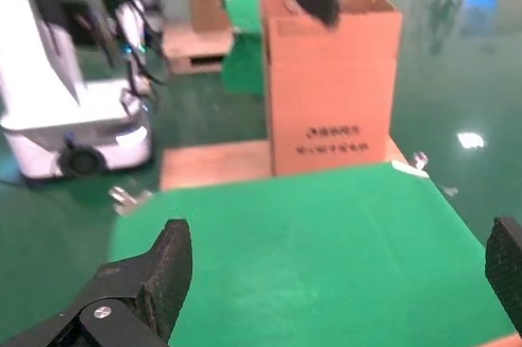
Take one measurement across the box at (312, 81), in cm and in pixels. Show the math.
Physical size: about 37.8 cm
Edges: (267, 84), (394, 78)
Size in pixels = sqrt((394 - 267)^2 + (84 - 78)^2) = 127 px
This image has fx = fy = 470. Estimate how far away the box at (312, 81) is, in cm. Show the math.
Distance = focal length * physical size / size in pixels = 470 * 37.8 / 127 = 139.9 cm
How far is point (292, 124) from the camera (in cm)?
143.5
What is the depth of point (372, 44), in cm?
131.2
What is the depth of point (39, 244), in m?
1.66
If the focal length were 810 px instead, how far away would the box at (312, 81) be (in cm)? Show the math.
Distance = focal length * physical size / size in pixels = 810 * 37.8 / 127 = 241.1 cm
